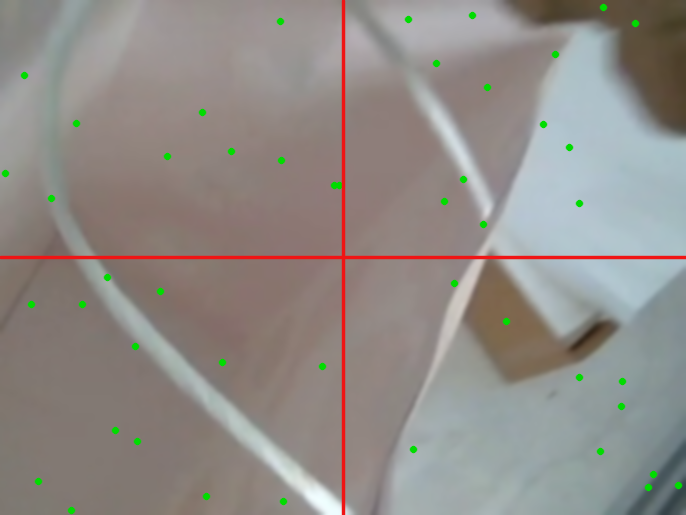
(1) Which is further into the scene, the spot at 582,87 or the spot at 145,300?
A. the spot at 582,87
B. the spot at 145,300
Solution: A.
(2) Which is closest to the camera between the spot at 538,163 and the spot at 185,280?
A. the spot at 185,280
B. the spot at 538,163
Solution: A.
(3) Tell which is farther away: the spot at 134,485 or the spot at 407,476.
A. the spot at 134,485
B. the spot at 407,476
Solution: B.
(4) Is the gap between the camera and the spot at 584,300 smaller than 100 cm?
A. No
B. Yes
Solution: B.
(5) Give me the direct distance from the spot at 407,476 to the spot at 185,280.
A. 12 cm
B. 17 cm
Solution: B.
